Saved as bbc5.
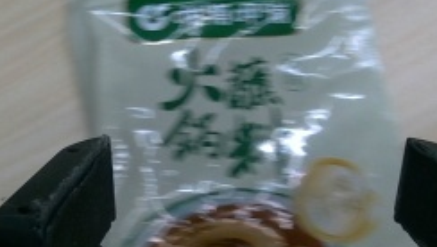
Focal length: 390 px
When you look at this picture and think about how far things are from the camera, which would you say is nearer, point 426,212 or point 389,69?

Point 426,212, it seems.

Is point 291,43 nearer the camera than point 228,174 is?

No

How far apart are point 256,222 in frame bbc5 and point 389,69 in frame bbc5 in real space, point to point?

I get 3.3 in.

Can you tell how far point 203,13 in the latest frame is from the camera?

Close to 6.6 in.

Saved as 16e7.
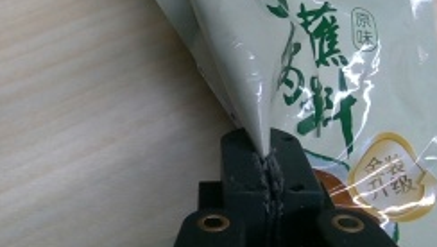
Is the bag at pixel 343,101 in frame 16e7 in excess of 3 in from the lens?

Yes

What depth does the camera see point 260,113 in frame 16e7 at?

Its depth is about 3.6 in.

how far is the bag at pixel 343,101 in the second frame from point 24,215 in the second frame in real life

Around 4.6 in.

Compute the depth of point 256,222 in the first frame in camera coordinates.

About 5.2 in.

